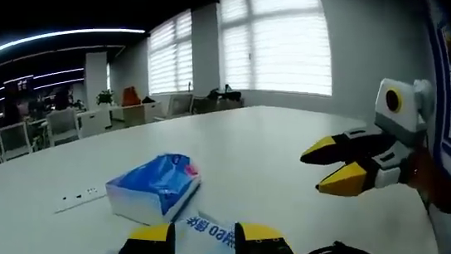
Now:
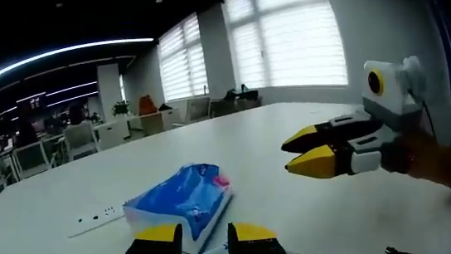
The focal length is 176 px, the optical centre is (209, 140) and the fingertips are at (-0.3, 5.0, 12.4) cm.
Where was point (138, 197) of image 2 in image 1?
[119, 177]
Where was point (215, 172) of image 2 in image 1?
[186, 162]
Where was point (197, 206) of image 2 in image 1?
[167, 187]
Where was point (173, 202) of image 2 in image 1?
[148, 182]
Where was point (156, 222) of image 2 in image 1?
[133, 197]
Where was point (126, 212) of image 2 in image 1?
[108, 191]
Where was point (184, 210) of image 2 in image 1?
[157, 189]
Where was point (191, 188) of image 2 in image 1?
[164, 173]
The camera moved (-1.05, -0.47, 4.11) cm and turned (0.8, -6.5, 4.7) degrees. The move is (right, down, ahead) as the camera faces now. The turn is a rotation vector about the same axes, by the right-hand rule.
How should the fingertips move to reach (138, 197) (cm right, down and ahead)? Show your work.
In image 1: (119, 177)
Lens distortion: large, but it mostly cancels out here
Without the rotation = (119, 177) rotated by (-0.8, 6.5, -4.7) degrees = (146, 184)
Shift in y = 184 - 197 = -13 px
Pixels from centre = 184 - 140 = 44 px
Depth = (focal length · move down - pixels from centre · move ahead) / shift = (176 · (-0.47) - 44 · 4.11) / (-13) = (-82.72 - 180.84) / (-13) = -263.56 / (-13) = 20.3 cm
Right of the camera ≈ -9.1 cm
Down from the camera ≈ 7.2 cm
From the fingertips = (right, down, depth) - fingertips = (-9.1, 7.2, 20.3) - (-0.3, 5.0, 12.4) = (-8.8, 2.2, 7.9) cm
Between the fingers? no
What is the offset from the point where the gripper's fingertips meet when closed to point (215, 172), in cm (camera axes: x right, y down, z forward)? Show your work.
In image 1: (186, 162)
Lens distortion: small
Without the rotation = (186, 162) rotated by (-0.8, 6.5, -4.7) degrees = (208, 165)
Shift in x = 208 - 215 = -7 px, too small to triangulate
Depth ≈ 26.7 cm
Right of the camera = (x - centre x) · depth / focal length = (215 - 209) · 26.7 / 176 = 0.9 cm
Down from the camera = (y - centre y) · depth / focal length = (172 - 140) · 26.7 / 176 = 4.9 cm
From the fingertips = (right, down, depth) - fingertips = (0.9, 4.9, 26.7) - (-0.3, 5.0, 12.4) = (1.2, -0.1, 14.3) cm
Between the fingers? no
